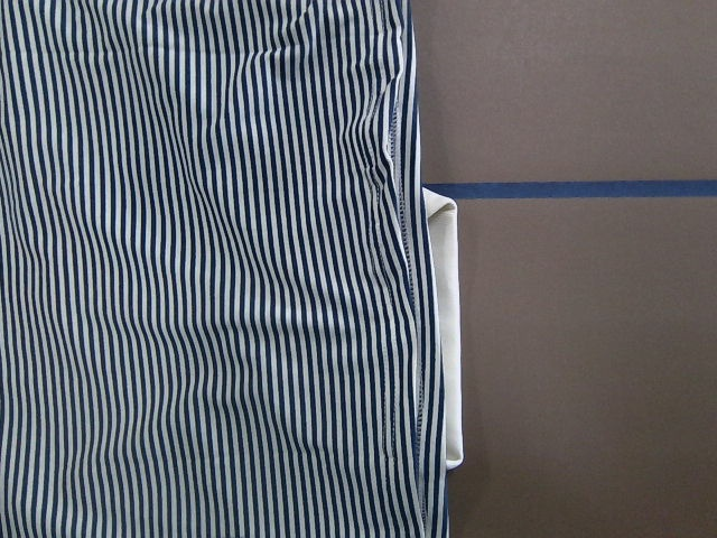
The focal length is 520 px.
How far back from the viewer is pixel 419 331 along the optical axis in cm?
31.1

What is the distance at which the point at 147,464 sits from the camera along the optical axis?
32.8 centimetres

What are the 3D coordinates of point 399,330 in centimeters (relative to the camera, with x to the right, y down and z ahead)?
(2.4, 3.8, 31.0)

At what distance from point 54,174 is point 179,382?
0.509 feet

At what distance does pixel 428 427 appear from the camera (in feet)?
1.007

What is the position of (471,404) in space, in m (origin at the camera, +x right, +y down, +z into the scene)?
(0.069, 0.084, 0.320)

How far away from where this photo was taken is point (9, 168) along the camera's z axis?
0.334 meters

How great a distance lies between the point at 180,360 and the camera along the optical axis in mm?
324

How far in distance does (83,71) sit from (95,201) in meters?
0.083

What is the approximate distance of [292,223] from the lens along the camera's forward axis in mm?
316

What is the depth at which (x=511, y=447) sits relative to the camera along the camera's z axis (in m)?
0.318

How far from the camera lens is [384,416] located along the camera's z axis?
1.018 ft

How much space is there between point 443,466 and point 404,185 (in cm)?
16.7

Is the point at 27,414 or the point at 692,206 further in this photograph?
the point at 27,414

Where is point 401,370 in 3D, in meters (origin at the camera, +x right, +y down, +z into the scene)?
(0.025, 0.062, 0.309)

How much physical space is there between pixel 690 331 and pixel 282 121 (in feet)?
0.909

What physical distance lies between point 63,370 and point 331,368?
0.173 meters

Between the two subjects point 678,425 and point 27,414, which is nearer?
point 678,425

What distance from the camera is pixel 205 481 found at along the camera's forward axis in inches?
12.68

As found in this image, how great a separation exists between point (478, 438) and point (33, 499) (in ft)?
0.923
